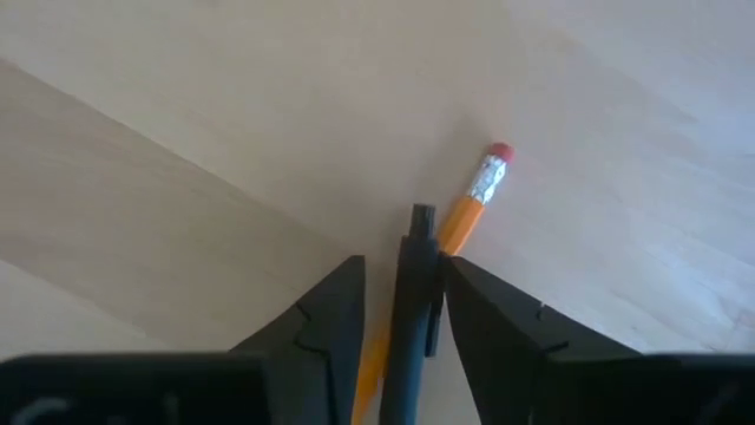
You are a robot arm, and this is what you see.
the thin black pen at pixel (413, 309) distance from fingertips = 1.1 cm
